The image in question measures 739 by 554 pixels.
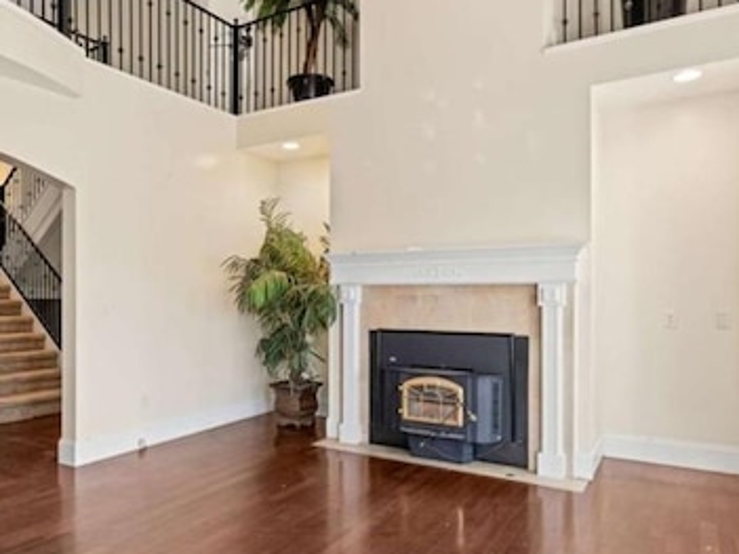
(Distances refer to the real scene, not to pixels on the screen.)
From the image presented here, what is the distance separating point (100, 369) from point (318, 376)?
256 centimetres

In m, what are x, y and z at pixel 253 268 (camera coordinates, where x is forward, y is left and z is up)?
(6.12, 1.21, 0.08)

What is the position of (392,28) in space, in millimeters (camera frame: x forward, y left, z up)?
(5500, -179, 2209)

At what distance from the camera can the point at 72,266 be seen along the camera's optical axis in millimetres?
4720

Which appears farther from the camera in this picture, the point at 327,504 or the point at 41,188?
the point at 41,188

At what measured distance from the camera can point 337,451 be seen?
5217 mm

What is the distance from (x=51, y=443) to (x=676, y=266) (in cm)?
561

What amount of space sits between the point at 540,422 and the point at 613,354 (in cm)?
106

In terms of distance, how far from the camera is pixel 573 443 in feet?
14.9

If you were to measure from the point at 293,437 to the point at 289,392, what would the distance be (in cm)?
54

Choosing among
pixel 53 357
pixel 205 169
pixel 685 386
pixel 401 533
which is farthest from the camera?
pixel 53 357

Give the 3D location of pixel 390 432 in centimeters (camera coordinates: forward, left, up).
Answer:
(527, -16, -136)

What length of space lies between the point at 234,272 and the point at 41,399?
106 inches

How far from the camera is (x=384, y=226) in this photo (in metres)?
5.49

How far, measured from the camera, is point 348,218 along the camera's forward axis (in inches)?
223

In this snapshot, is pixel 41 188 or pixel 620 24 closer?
pixel 620 24

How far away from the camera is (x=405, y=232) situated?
5.39 m

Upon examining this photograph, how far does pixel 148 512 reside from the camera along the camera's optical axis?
3671 mm

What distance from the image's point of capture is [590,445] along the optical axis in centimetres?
486

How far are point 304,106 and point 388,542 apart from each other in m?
4.16

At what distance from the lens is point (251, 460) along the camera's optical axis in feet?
16.0

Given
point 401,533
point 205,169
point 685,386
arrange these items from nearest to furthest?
point 401,533 → point 685,386 → point 205,169

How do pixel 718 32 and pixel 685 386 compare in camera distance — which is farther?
pixel 685 386
